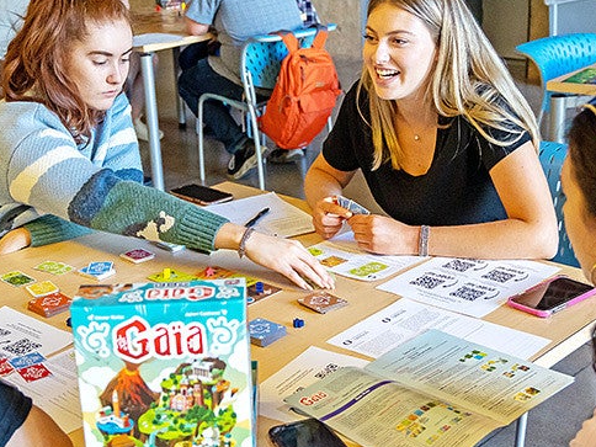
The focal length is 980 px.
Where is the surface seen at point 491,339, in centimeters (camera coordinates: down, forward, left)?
(19, 160, -31)

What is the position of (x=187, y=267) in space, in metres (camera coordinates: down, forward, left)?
(0.09, 1.93, 0.22)

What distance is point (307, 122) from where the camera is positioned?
4.43m

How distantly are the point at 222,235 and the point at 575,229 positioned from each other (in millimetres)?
786

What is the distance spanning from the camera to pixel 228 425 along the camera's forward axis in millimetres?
1068

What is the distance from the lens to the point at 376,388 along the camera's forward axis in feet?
4.71

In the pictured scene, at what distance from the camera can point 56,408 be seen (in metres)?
1.41

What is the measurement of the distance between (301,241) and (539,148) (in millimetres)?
598

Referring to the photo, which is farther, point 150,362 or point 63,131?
point 63,131

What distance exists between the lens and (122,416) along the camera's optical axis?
1055 millimetres

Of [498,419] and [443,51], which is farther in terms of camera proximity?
[443,51]

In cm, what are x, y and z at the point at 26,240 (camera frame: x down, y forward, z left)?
(4, 211, 59)

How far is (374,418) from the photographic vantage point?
1358mm

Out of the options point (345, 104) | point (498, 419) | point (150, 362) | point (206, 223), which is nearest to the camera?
point (150, 362)

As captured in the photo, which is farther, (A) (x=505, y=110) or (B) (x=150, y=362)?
(A) (x=505, y=110)

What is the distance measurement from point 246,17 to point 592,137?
3781 mm

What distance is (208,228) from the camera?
1888 mm

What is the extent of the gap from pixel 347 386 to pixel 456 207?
0.84 m

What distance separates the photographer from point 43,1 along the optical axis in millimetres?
2078

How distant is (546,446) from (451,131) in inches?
37.7

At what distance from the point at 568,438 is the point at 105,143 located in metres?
1.44

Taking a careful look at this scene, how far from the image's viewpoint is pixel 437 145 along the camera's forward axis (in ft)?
7.10

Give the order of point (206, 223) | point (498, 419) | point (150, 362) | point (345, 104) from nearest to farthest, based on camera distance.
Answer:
point (150, 362) → point (498, 419) → point (206, 223) → point (345, 104)
